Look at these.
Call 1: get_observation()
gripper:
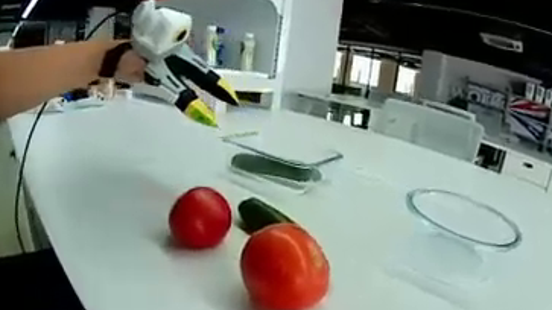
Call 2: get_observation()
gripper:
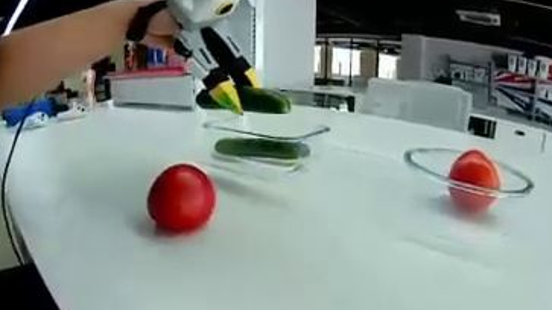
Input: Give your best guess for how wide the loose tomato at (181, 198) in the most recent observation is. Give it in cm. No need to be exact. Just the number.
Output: 7
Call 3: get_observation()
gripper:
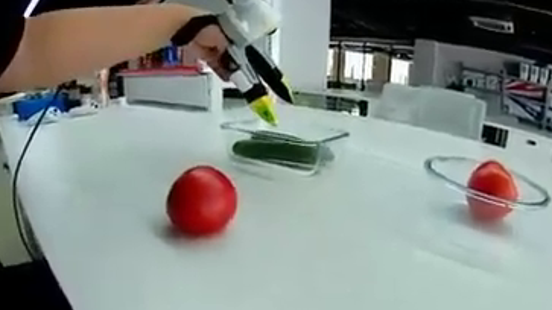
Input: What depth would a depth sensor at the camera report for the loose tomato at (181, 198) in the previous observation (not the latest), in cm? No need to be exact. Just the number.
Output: 30
